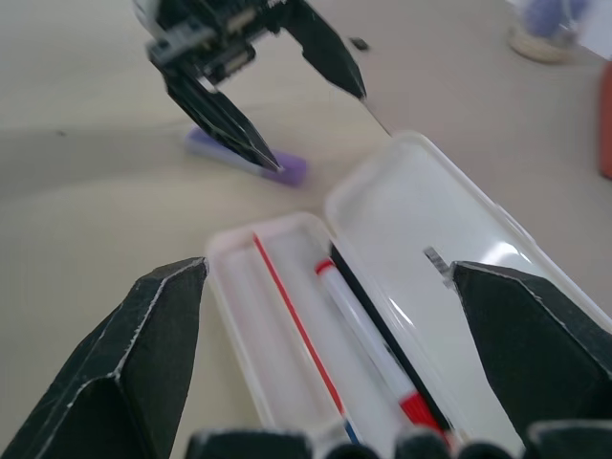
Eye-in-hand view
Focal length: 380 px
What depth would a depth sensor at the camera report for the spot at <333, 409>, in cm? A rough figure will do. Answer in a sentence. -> The camera is 21 cm from the spot at <333, 409>.
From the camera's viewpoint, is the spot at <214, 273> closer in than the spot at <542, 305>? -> no
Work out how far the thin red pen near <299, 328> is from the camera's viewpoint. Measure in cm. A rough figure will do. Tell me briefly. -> Depth: 23 cm.
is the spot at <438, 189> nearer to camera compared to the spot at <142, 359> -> no
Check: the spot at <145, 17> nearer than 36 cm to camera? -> yes
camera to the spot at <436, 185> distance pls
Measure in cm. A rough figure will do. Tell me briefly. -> 23 cm.
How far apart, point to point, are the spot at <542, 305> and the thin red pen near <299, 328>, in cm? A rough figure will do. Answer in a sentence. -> That's roughly 18 cm.
